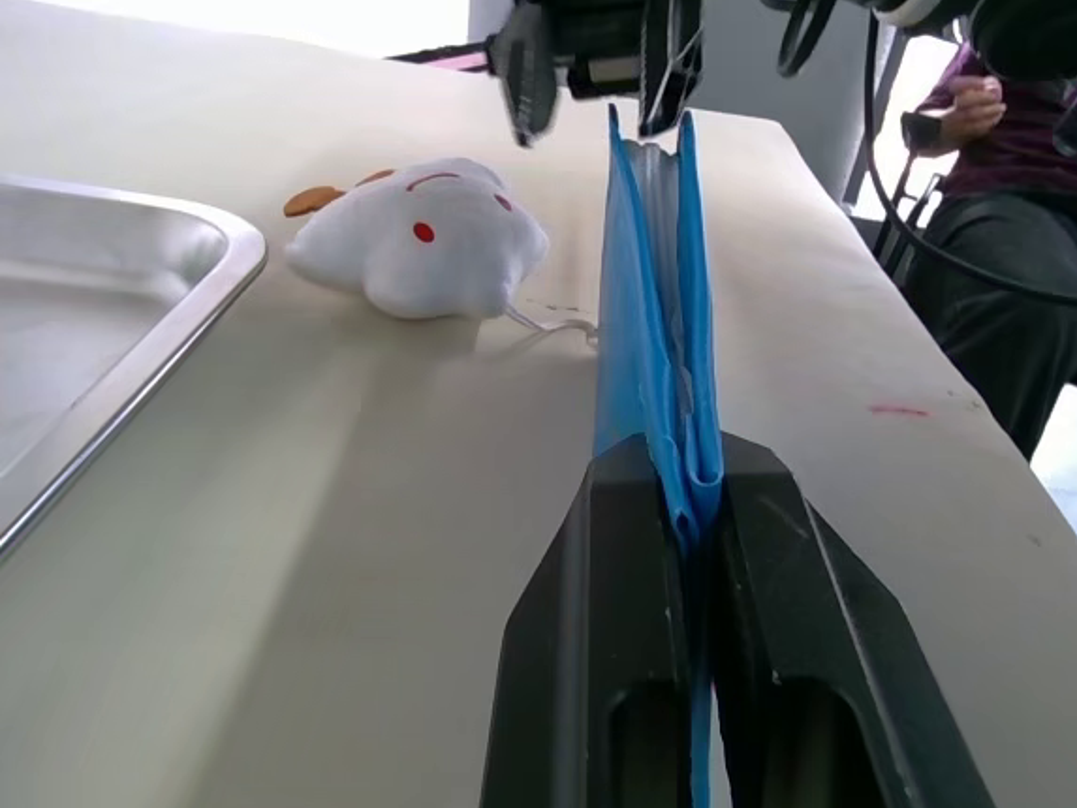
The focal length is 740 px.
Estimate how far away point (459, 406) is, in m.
0.215
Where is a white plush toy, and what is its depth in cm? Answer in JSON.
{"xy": [433, 239], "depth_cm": 23.3}
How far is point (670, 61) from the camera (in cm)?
20.7
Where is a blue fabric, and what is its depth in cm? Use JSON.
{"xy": [696, 442], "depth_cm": 8.1}
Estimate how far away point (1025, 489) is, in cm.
21.8
